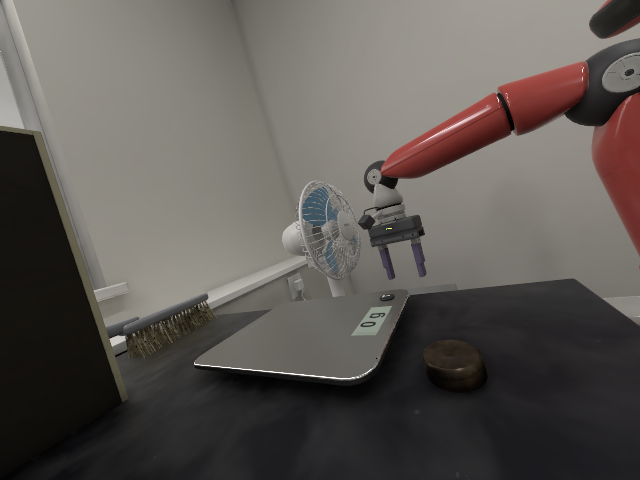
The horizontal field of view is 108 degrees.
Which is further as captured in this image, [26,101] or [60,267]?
[26,101]

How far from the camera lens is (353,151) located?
48.53 inches

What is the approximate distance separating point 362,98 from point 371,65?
142 mm

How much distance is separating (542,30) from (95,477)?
1460mm

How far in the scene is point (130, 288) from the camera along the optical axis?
2.308 ft

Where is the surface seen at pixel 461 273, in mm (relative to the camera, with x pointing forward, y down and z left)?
(1081, 155, -657)

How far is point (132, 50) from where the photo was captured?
2.865ft

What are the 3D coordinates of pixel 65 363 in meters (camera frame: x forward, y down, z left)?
(0.227, 0.121, 0.249)

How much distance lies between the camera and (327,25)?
1.19 metres

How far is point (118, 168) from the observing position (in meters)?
0.75

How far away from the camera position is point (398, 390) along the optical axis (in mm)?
155

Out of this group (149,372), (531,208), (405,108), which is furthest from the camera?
(405,108)

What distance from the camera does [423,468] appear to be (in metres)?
0.10

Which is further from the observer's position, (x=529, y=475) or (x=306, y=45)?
(x=306, y=45)

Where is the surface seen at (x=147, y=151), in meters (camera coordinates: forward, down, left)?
(0.834, -0.317, 0.618)

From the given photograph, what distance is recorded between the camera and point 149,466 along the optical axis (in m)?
0.15

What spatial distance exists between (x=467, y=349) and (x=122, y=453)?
10.25 inches

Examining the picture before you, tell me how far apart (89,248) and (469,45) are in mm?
1516

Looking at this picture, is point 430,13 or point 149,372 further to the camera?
point 430,13

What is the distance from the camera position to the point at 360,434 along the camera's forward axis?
0.13 m

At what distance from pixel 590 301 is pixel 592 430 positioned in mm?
137

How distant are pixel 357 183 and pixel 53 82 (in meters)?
1.14

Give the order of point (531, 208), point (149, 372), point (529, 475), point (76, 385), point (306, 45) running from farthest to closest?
1. point (306, 45)
2. point (531, 208)
3. point (149, 372)
4. point (76, 385)
5. point (529, 475)
